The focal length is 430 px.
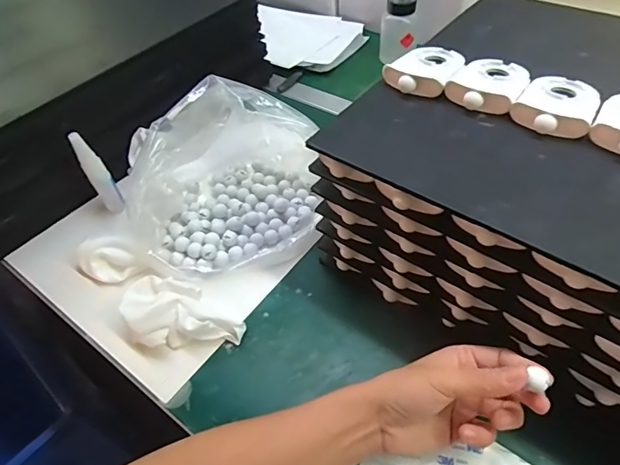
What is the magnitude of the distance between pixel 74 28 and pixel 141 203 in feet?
1.261

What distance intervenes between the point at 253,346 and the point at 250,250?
108 millimetres

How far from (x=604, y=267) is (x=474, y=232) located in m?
0.079

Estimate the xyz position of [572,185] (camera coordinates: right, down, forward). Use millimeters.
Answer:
(186, -33, 304)

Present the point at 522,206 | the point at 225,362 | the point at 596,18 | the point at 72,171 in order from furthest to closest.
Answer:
the point at 72,171 → the point at 596,18 → the point at 225,362 → the point at 522,206

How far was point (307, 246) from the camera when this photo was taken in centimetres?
48.0

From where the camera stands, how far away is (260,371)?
39.8cm

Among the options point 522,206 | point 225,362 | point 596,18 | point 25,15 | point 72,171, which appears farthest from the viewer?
point 25,15

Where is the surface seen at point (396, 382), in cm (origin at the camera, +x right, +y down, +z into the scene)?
(6.4, 11.0, 31.8)

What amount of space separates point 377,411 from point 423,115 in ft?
0.791

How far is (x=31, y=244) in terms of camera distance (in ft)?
1.682

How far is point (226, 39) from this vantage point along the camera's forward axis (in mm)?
621

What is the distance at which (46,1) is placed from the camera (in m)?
0.634

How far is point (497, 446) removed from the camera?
34.6cm

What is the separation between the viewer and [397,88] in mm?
381

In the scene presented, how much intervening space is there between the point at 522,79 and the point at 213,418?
15.55 inches

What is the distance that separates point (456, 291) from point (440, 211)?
0.254 feet

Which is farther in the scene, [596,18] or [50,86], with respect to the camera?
[50,86]

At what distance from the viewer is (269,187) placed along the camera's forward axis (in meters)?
0.537

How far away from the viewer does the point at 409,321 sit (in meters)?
0.475

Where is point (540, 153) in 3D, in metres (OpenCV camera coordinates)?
(0.175, -0.060, 0.327)

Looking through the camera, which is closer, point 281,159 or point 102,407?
point 281,159

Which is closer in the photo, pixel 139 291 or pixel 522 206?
pixel 522 206
